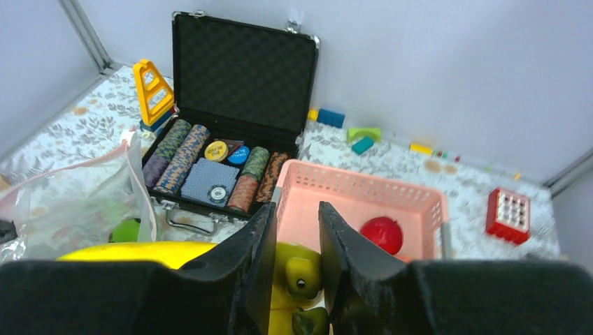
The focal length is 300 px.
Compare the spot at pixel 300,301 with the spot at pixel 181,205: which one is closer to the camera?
spot at pixel 300,301
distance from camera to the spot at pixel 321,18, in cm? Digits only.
56.6
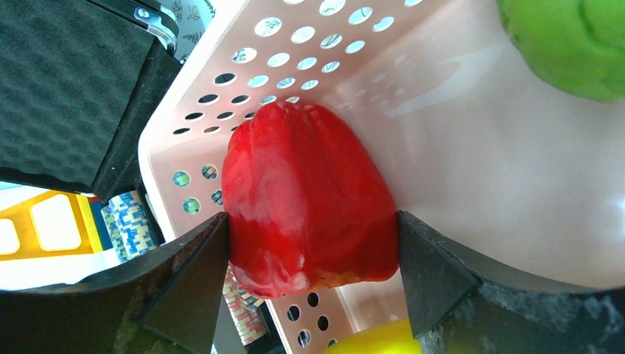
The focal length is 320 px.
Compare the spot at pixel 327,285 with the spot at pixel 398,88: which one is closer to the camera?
spot at pixel 327,285
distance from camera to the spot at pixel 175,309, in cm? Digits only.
8.8
